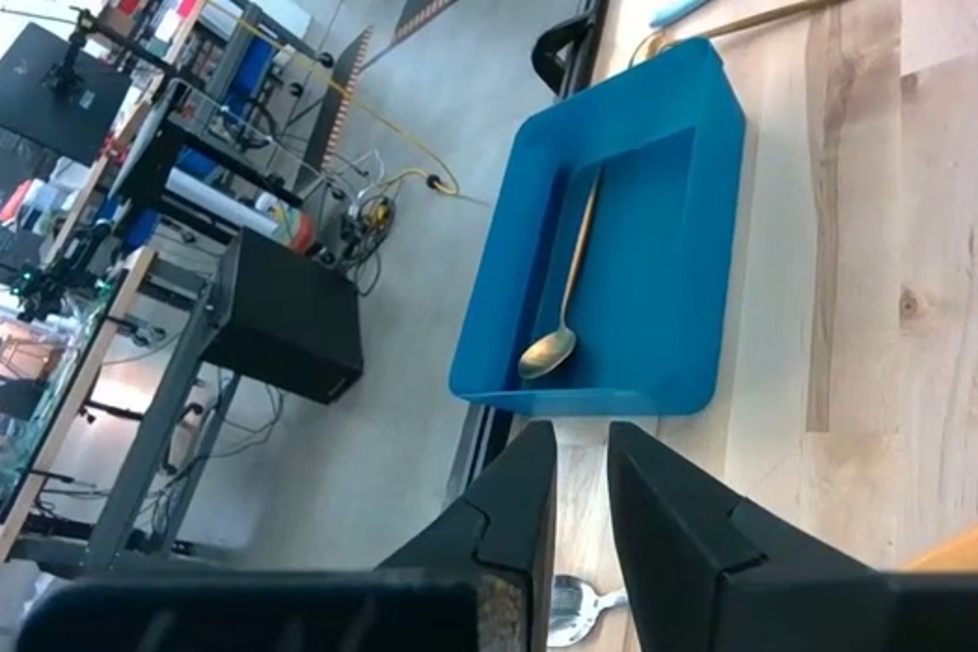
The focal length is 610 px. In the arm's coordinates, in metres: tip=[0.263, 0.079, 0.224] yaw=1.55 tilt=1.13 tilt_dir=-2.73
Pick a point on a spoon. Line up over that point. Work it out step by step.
Spoon: at (548, 353)
Spot straight below the gripper: (923, 628)
Gap right in the image: about -0.174 m
Gap up in the image: about 0.202 m
Image right, in the arm's axes = (cos(yaw), sin(yaw)) = (cos(1.55), sin(1.55)) = (0.021, 1.000)
Image up, in the arm's axes = (-sin(yaw), cos(yaw)) = (-1.000, 0.021)
Move = gap right * image right + gap up * image up = -0.174 * (0.021, 1.000) + 0.202 * (-1.000, 0.021) = (-0.206, -0.170) m
Goal = tip + move = (0.263, 0.079) + (-0.206, -0.170) = (0.057, -0.091) m
Distance to move = sqrt((-0.206)^2 + (-0.170)^2) = 0.267 m
Lined up before the move (within 0.02 m)? 0.267 >= 0.02, so no
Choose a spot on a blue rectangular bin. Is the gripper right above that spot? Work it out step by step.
Blue rectangular bin: at (652, 123)
Spot straight below the gripper: (923, 628)
Gap right in the image: about -0.060 m
Gap up in the image: about 0.370 m
Image right, in the arm's axes = (cos(yaw), sin(yaw)) = (cos(1.55), sin(1.55)) = (0.021, 1.000)
Image up, in the arm's axes = (-sin(yaw), cos(yaw)) = (-1.000, 0.021)
Move = gap right * image right + gap up * image up = -0.060 * (0.021, 1.000) + 0.370 * (-1.000, 0.021) = (-0.371, -0.052) m
Goal = tip + move = (0.263, 0.079) + (-0.371, -0.052) = (-0.108, 0.027) m
Distance to move = sqrt((-0.371)^2 + (-0.052)^2) = 0.375 m
Lined up (within 0.02 m)? 0.375 >= 0.02, so no
